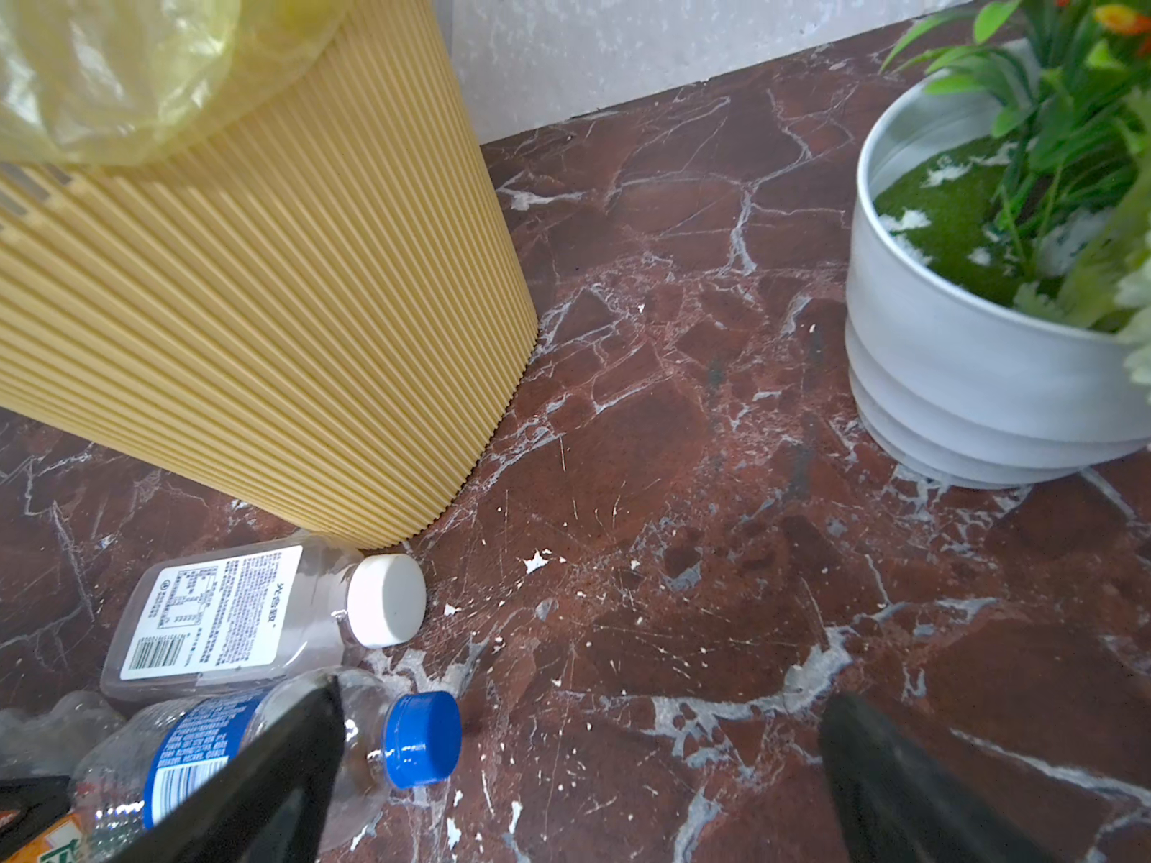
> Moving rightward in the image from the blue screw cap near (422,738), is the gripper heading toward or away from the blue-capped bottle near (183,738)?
away from
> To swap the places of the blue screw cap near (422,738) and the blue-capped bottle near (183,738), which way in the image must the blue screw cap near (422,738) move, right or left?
left
